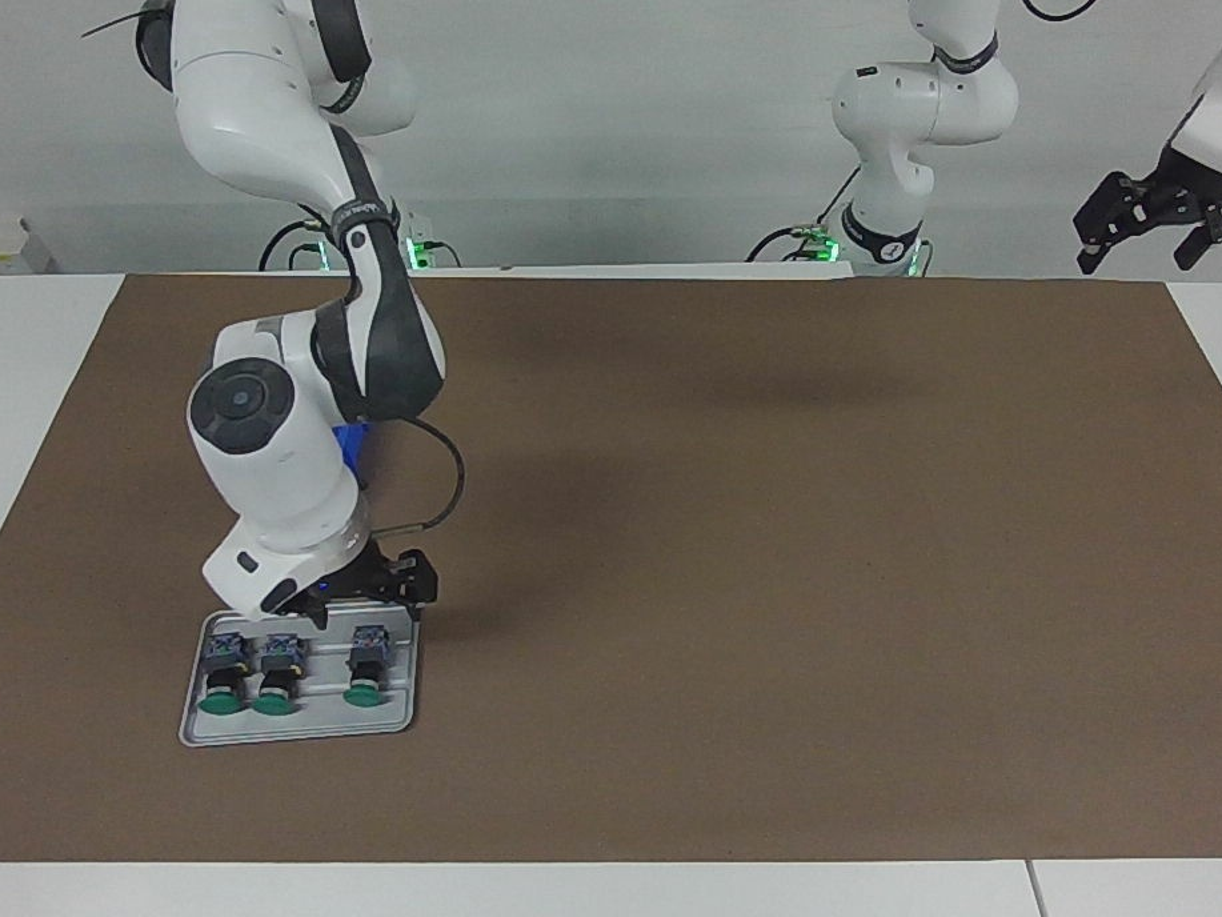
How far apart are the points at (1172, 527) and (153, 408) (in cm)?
130.6
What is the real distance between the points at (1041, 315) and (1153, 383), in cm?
17.4
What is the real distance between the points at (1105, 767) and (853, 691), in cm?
25.8
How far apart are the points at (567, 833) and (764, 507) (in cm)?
43.7
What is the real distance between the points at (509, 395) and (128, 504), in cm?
48.3
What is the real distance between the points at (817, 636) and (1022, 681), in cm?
22.1
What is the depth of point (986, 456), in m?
1.059
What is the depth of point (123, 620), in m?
0.913
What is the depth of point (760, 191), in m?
1.898
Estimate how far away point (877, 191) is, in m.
1.239
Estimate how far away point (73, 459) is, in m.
1.032
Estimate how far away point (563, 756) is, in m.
0.840
